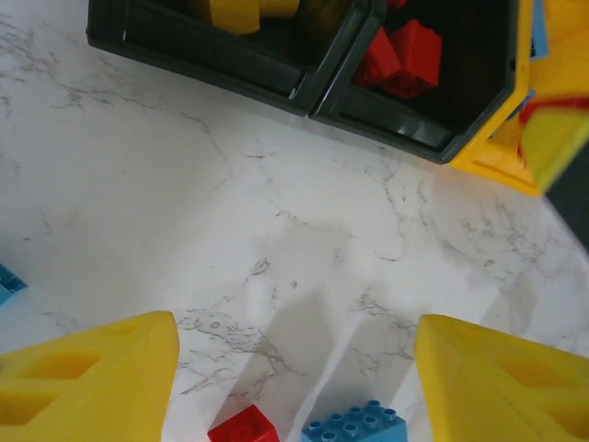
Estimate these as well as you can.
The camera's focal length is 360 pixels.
What up/down adjustment of the end effector, in its own frame, centers it on the yellow lego at (x=234, y=16) in centimetres? No need to be exact. Use a full sentence.
In the gripper frame, the vertical correction needed to align with the yellow lego at (x=234, y=16) is 7 centimetres up.
distance from fingertips to the blue lego at (x=373, y=423) in centimetres? No need to be exact. Use a full sentence.
The straight-line distance between the gripper tips and the blue lego at (x=373, y=423) is 18 centimetres.
How much left-right adjustment before the fingers are lined up with the yellow lego at (x=234, y=16) in centimetres? No need to be exact. Use a full sentence.
Compared with the fingertips, the yellow lego at (x=234, y=16) sits off to the side by 4 centimetres left.
How far should the end effector advance along its axis to be level with the yellow lego at (x=234, y=16) in centimetres? No need to be exact. Use a full sentence.
Moving straight along its axis, the tool tip reaches the level of the yellow lego at (x=234, y=16) after 16 centimetres.
